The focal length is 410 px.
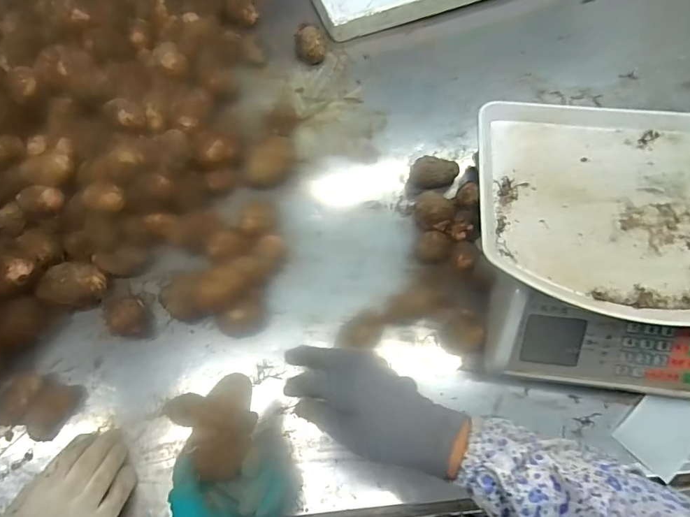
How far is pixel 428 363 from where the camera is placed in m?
0.500

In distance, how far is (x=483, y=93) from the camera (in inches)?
26.02

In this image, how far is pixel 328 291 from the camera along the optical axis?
1.724 feet

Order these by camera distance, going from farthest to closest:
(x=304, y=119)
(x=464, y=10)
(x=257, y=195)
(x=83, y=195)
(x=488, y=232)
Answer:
(x=464, y=10)
(x=304, y=119)
(x=257, y=195)
(x=83, y=195)
(x=488, y=232)

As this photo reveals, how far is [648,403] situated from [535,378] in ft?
0.416

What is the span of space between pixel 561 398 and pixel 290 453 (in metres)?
0.312

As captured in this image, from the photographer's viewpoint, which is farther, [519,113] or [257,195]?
[257,195]

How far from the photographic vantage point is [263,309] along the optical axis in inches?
20.06

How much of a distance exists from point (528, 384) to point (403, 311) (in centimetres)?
16.2

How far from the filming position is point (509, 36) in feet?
2.359

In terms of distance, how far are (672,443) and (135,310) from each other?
61.5cm

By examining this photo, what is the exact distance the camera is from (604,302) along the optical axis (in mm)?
414

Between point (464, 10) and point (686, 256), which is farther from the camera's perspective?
point (464, 10)

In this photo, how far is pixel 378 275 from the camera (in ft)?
1.733

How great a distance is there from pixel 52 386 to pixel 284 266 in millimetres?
311

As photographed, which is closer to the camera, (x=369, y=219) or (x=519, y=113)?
(x=519, y=113)

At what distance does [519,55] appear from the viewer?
700 millimetres

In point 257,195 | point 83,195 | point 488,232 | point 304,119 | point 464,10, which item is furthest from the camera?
point 464,10

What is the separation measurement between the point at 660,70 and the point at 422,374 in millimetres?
612

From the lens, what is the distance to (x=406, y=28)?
697mm

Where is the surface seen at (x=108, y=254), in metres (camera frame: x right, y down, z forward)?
(-0.303, -0.005, 0.498)

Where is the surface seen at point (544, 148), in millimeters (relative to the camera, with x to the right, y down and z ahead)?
(215, -120, 474)

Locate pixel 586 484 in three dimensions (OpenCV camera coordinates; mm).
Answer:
(161, 153, 296)
